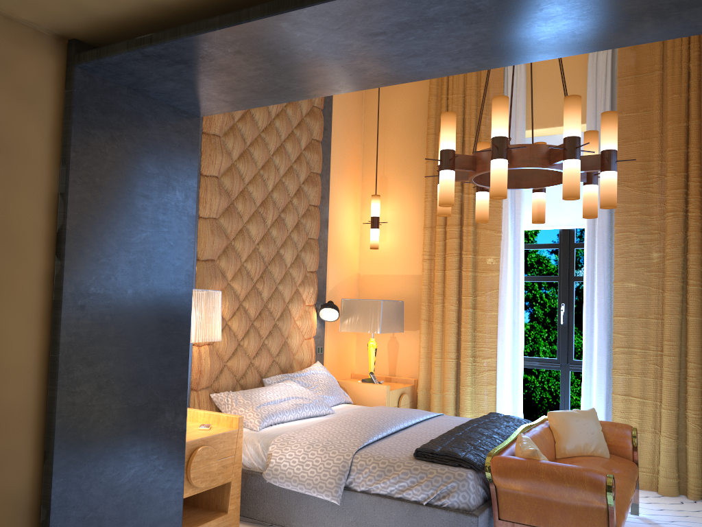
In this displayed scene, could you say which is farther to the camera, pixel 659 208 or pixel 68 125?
pixel 659 208

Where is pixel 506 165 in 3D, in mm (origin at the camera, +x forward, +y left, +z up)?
(3157, -810, 574)

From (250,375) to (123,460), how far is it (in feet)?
8.01

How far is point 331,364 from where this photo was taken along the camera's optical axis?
228 inches

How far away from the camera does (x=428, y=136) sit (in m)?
5.75

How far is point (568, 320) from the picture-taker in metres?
5.46

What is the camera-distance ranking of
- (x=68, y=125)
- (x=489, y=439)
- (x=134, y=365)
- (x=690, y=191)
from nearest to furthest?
(x=68, y=125), (x=134, y=365), (x=489, y=439), (x=690, y=191)

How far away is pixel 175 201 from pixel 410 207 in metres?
3.90

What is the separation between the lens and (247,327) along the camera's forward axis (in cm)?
454

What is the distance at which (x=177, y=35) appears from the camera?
68.5 inches

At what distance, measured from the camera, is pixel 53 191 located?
6.39 ft

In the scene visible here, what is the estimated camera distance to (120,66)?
1962 mm

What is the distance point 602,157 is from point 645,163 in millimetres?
1811

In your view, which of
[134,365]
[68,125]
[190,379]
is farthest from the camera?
[190,379]

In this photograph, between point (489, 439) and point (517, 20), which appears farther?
point (489, 439)

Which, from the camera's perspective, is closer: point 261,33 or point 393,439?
point 261,33

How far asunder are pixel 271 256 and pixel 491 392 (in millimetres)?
2291

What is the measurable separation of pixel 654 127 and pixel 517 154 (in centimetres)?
222

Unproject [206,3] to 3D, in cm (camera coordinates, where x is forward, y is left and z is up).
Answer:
(171, 41, 77)

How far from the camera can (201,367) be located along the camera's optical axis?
13.5 feet

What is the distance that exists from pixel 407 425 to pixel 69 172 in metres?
2.90

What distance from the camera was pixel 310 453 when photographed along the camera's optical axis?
3.54 m

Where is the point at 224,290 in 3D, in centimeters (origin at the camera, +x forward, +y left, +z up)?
(436, 91, -10)
